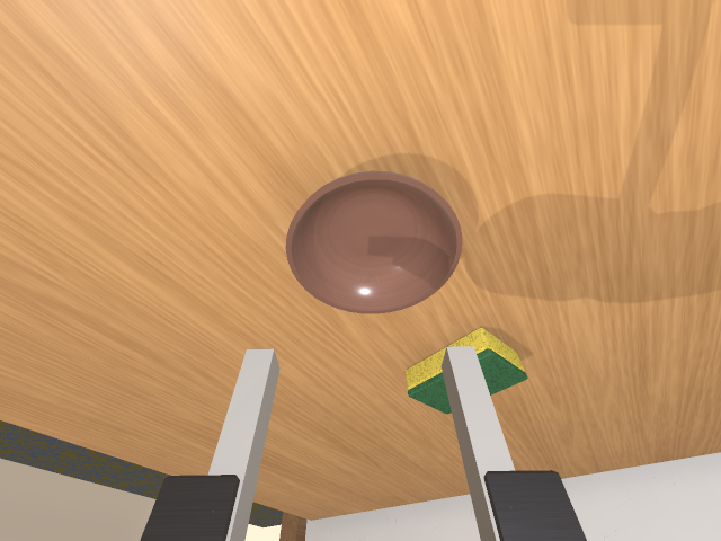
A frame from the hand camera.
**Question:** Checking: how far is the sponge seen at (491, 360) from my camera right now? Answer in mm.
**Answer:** roughly 253 millimeters

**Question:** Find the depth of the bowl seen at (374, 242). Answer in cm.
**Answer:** roughly 20.5 centimeters

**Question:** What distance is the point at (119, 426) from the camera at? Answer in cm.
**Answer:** roughly 38.9 centimeters

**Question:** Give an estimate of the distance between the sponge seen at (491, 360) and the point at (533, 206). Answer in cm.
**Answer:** roughly 12.5 centimeters

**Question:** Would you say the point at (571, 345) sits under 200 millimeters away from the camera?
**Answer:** no

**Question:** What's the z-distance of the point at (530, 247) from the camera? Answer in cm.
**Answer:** roughly 21.4 centimeters

